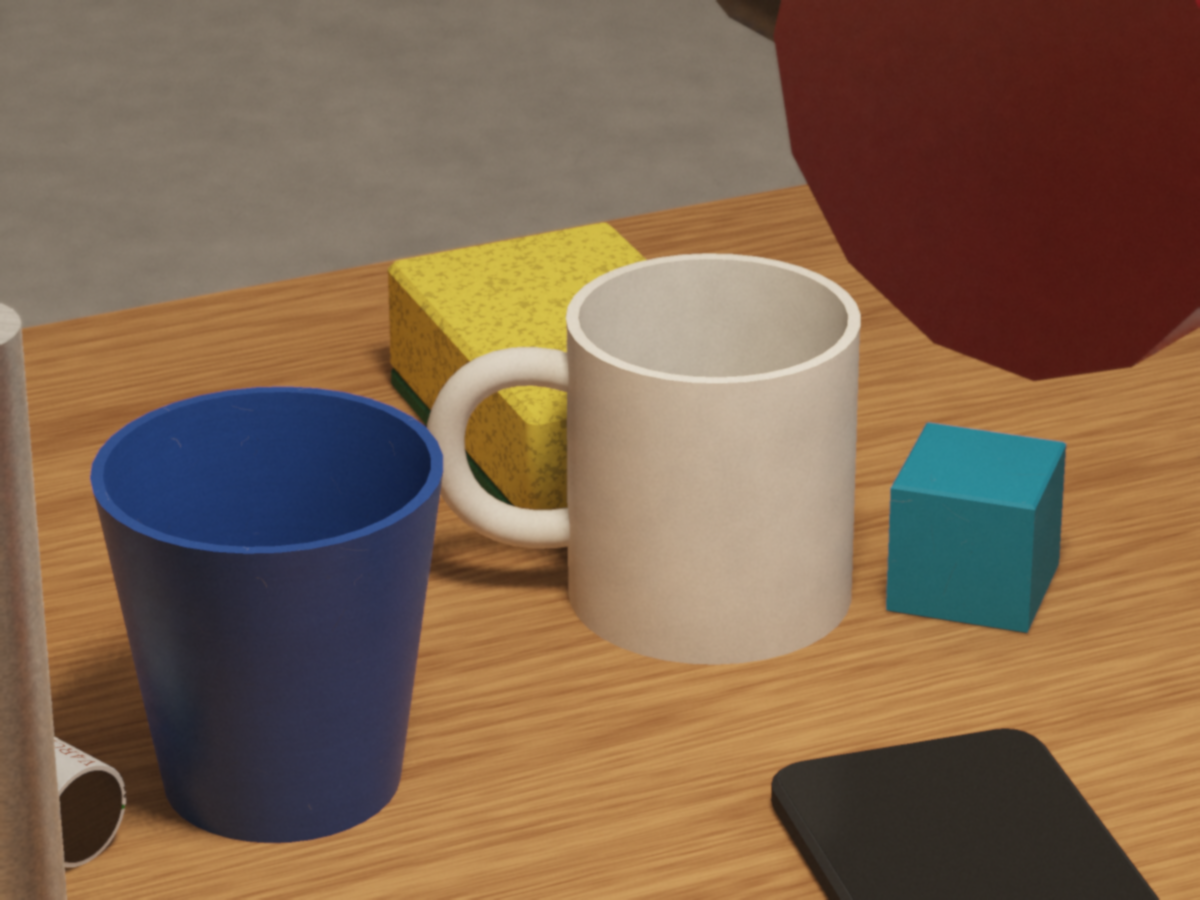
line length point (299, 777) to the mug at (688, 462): 5.2 inches
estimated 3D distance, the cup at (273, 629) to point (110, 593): 6.1 inches
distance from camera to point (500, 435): 42.1 inches
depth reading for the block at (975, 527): 39.9 inches
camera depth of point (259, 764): 36.4 inches
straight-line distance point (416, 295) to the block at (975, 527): 7.5 inches
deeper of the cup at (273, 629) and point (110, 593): Point (110, 593)
